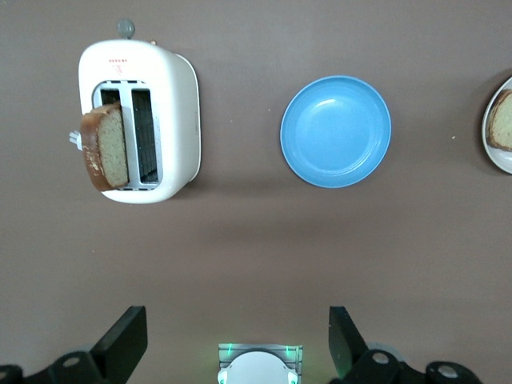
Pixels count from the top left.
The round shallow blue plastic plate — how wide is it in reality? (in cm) 19.5 cm
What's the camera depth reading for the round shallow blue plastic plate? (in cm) 56.4 cm
